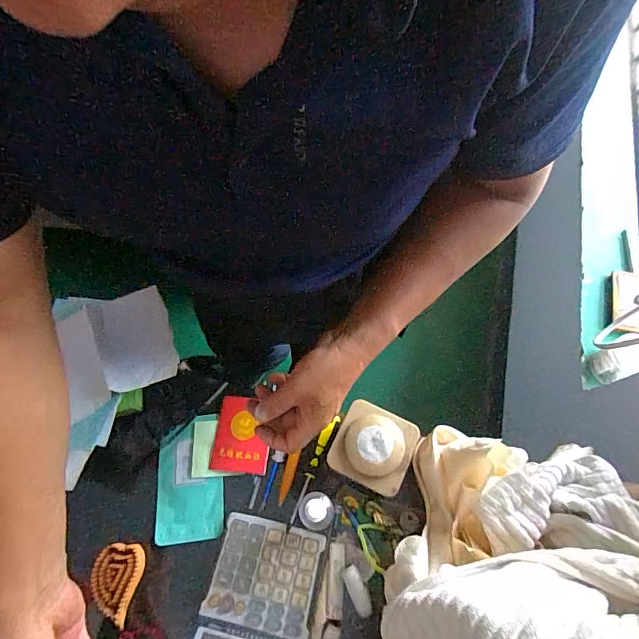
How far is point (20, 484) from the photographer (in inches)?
12.95

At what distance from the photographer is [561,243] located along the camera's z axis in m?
1.070

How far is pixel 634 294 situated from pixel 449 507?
0.770 m

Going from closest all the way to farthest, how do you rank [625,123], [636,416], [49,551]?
1. [49,551]
2. [636,416]
3. [625,123]

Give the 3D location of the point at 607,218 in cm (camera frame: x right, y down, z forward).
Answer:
(73.3, -25.6, 103.7)

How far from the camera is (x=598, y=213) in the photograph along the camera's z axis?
3.501ft

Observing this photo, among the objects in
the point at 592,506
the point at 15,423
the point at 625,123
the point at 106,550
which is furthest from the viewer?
the point at 625,123

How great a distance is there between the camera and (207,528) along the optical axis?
0.542 meters

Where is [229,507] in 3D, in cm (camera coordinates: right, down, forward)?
(-12.2, 25.4, 55.0)

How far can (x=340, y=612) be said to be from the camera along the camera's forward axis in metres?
0.493

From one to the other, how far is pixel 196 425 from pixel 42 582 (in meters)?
0.254

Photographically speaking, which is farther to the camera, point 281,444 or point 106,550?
point 106,550

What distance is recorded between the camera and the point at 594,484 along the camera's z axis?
1.603 feet

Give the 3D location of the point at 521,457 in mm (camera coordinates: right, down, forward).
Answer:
(235, 161, 474)

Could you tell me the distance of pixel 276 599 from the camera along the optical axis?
1.607 feet

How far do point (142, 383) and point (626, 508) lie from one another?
578 mm

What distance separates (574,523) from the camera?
45.4cm

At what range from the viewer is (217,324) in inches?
24.62

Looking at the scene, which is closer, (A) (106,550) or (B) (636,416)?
(A) (106,550)

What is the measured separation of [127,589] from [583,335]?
96.6cm

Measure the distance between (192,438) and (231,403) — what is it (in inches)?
2.86

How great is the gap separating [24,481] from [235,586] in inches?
11.43

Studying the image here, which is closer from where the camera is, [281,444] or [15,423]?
[15,423]
